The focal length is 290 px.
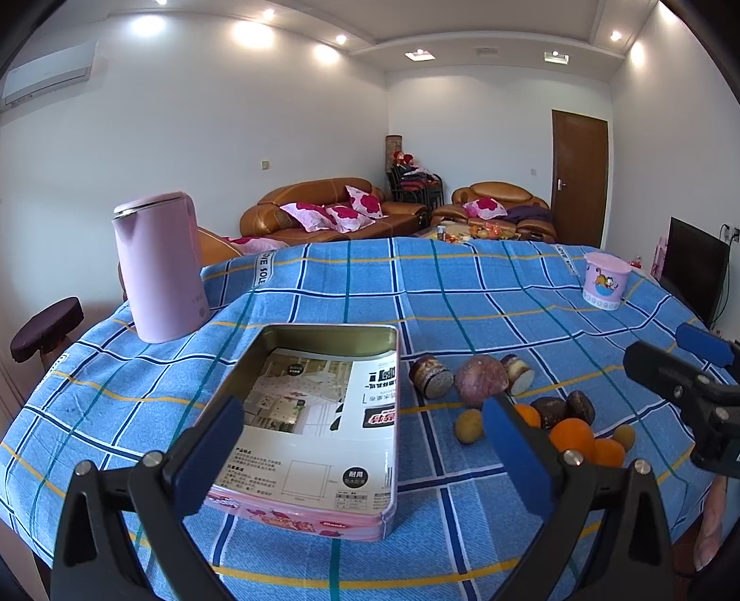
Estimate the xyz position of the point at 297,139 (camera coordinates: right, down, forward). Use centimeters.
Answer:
(-77.8, -176.6, 274.2)

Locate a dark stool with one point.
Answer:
[47, 329]

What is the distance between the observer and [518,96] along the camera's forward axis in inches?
118.02

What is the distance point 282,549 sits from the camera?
12.8 cm

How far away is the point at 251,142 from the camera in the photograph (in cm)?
228.7

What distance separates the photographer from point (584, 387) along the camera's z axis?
244 mm

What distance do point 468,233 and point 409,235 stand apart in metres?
1.063

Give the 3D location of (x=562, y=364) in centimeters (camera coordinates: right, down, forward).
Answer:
(23.1, 7.3, 28.4)

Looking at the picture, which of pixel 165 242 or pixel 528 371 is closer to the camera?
pixel 528 371

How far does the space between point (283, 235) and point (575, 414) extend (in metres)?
2.278

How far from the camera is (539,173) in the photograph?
3.341 m

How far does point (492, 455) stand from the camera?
0.193m

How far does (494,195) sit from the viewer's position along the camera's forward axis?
3.458m

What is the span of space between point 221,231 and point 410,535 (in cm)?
264.6

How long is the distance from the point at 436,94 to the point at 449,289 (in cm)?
453.1

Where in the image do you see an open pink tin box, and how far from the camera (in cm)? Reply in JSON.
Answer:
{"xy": [323, 417], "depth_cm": 24.3}

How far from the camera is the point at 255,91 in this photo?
2114mm

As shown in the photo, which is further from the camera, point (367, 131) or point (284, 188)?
point (367, 131)

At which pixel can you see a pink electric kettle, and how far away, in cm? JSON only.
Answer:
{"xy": [158, 270], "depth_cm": 32.6}

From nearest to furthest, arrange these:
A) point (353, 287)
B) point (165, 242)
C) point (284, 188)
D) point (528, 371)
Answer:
point (528, 371)
point (165, 242)
point (353, 287)
point (284, 188)
